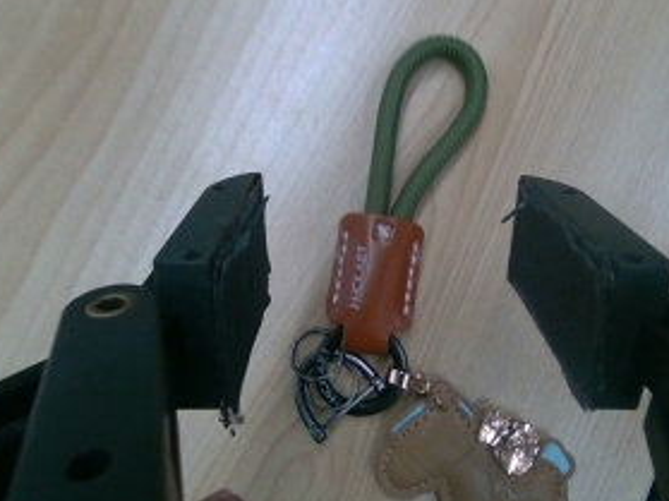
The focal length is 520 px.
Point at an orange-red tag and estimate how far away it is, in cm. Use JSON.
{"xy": [380, 240], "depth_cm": 15.6}
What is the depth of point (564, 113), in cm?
17.6
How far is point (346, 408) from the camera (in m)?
0.155
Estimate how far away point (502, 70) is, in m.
0.178
